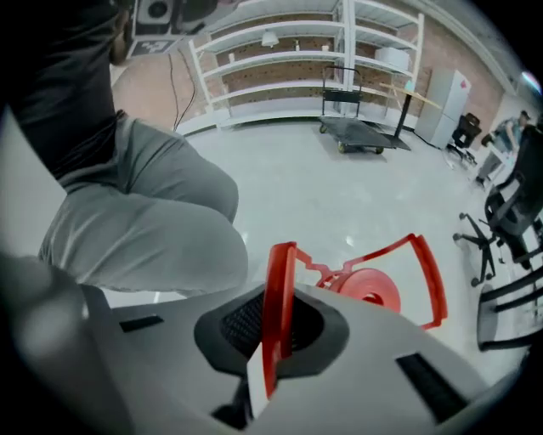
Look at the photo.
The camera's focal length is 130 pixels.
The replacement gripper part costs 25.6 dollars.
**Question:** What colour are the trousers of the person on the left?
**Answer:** Grey

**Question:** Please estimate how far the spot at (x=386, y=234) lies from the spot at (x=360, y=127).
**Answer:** 49.7 inches

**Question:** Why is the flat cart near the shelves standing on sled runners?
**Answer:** The cart isn't on sled runners; it stands on wheels.

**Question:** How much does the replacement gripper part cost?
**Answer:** The replacement gripper part costs 25.6 dollars.

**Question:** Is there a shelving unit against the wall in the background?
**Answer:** Yes, a shelving unit stands against the back wall.

